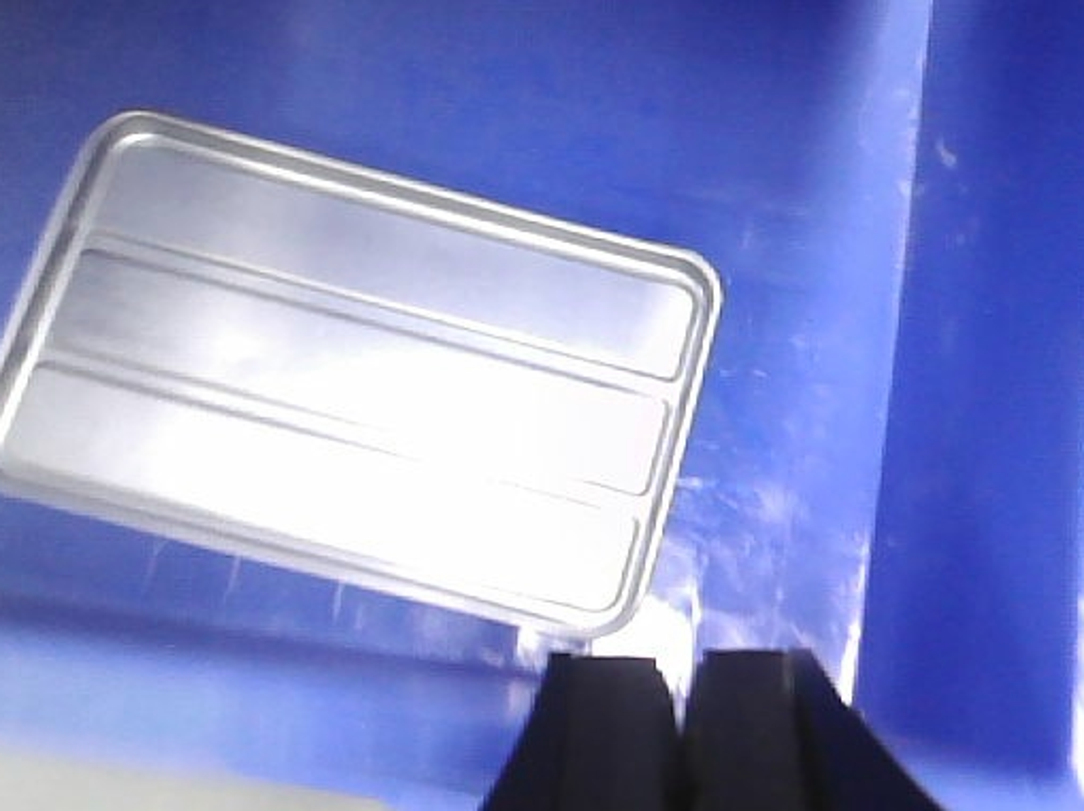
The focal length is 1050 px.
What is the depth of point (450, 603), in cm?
34.8
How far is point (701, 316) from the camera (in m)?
0.351
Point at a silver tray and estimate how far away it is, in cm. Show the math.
Position in the image: (348, 367)
Edges: (295, 567), (397, 177)
Apparent span = sqrt((397 - 295)^2 + (567 - 177)^2) = 403 px
True span ≈ 13.9 cm
Depth = focal length * true span / apparent span = 1050 * 13.9 / 403 = 36.2 cm
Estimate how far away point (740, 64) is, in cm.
41.1
